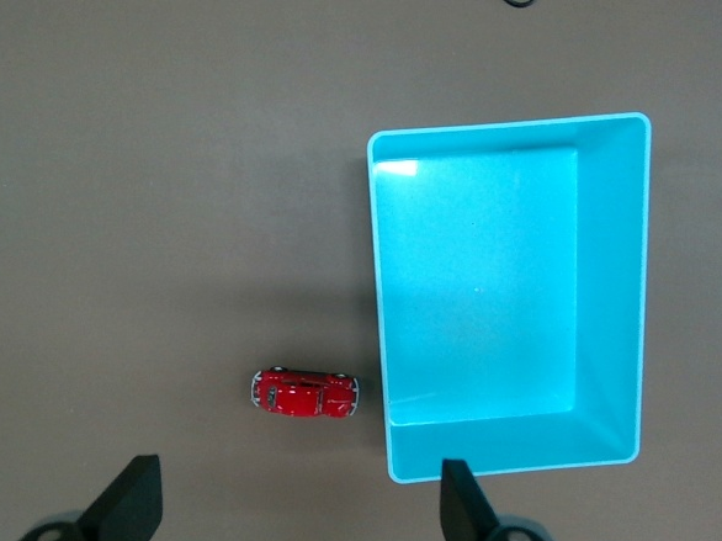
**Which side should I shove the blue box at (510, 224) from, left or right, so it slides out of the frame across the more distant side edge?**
right

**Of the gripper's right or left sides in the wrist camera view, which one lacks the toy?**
right

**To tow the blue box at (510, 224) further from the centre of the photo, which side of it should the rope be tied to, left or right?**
right

